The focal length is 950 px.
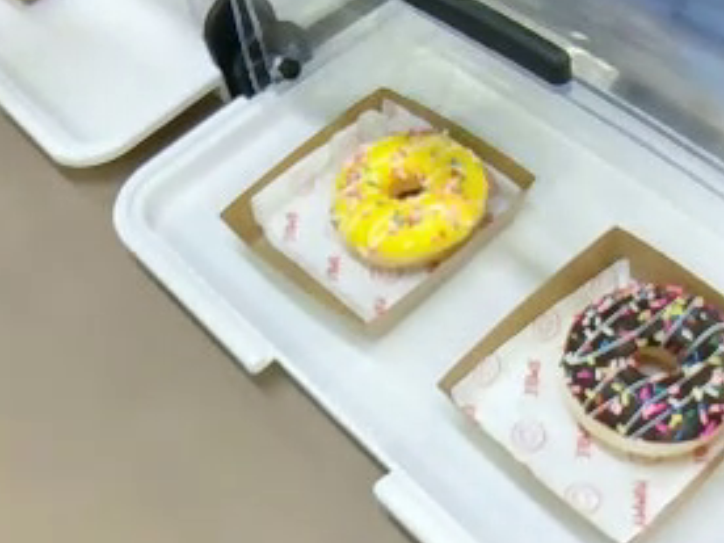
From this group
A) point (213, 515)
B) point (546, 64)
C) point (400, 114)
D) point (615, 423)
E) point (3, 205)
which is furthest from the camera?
point (3, 205)

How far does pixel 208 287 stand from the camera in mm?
547

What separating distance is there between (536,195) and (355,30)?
0.194 meters

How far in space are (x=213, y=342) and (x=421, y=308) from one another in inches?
4.85

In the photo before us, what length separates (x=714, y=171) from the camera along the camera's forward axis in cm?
34.5

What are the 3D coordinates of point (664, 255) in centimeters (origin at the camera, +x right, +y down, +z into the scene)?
(16.3, -1.1, 49.6)

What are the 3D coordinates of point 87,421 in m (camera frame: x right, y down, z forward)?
(-0.161, 0.086, 0.538)

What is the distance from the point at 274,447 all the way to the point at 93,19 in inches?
17.37

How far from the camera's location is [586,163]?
58.5 centimetres

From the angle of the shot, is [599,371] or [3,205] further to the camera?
[3,205]

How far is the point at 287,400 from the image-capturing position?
523 millimetres

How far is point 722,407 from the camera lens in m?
0.438

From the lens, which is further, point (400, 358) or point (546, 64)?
point (400, 358)

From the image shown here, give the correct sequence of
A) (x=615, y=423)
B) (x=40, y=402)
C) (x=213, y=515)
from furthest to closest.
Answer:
1. (x=40, y=402)
2. (x=213, y=515)
3. (x=615, y=423)

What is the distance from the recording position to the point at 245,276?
1.859ft

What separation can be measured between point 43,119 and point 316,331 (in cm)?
28.9

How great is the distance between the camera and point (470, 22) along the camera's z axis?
15.36 inches

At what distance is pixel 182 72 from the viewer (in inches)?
27.48

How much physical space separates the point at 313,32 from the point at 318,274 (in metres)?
0.203

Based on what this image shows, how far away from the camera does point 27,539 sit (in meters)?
0.497

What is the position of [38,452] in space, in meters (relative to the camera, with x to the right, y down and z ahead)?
(-0.191, 0.103, 0.529)

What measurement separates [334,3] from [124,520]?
0.375 m

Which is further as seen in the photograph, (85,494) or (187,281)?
(187,281)
